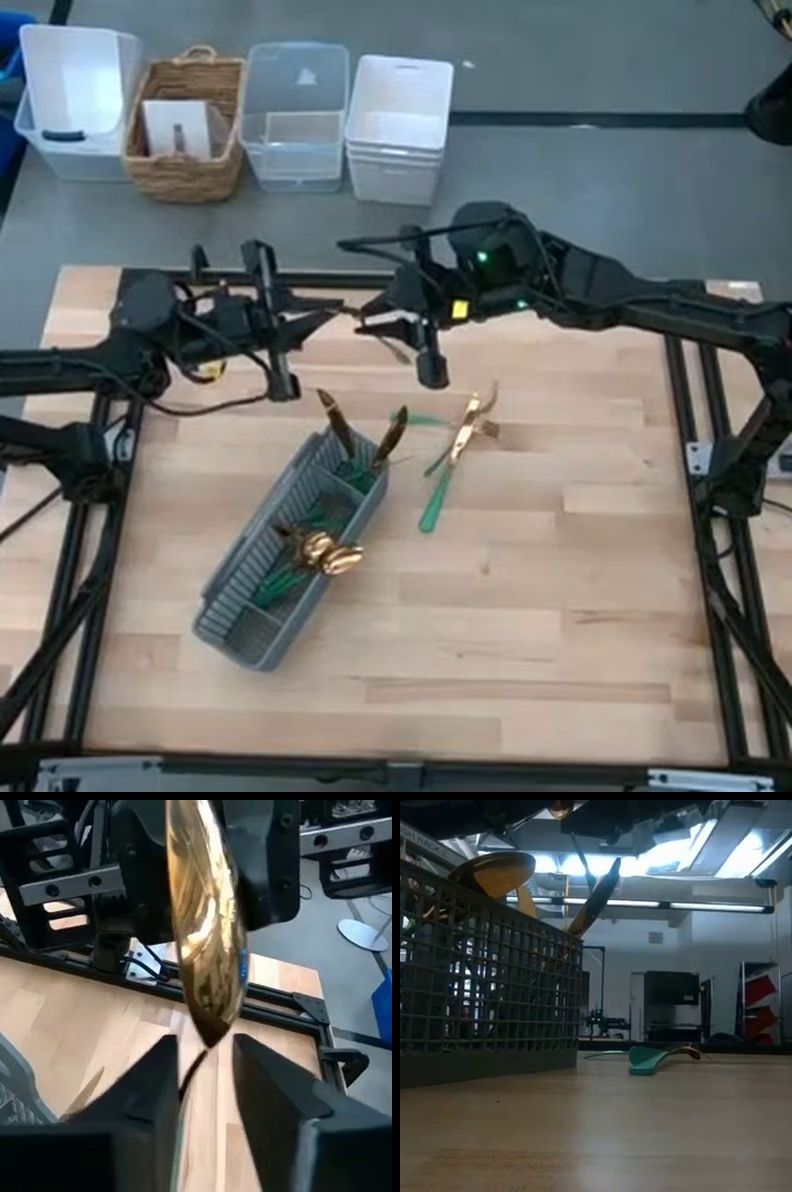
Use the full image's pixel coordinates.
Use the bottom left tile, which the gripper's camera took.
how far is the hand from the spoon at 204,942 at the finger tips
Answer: I estimate 3.7 centimetres.
